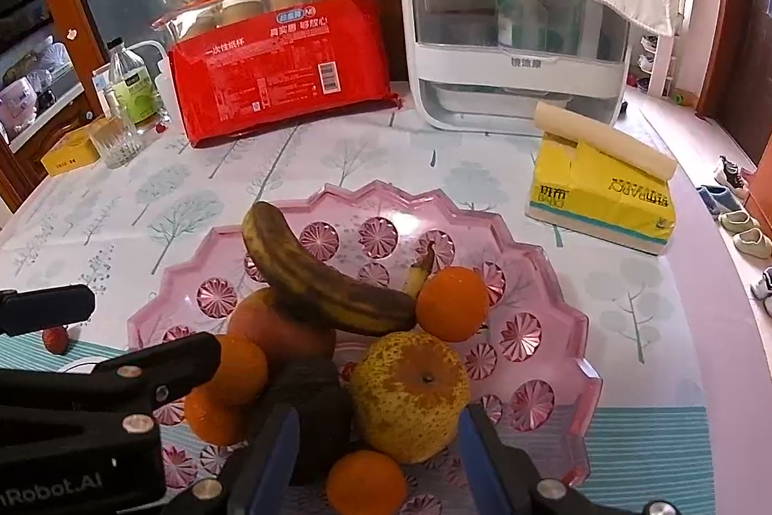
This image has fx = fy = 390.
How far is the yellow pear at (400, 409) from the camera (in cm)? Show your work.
True size ~ 6.5 cm
Opposite edges: (377, 450), (441, 341)
Size in the image = sqrt((441 - 377)**2 + (450 - 341)**2) = 126 px
Distance = focal length * true size / size in the image = 390 * 6.5 / 126 = 20.1 cm
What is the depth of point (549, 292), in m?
0.206
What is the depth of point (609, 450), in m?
0.207
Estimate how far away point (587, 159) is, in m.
0.280
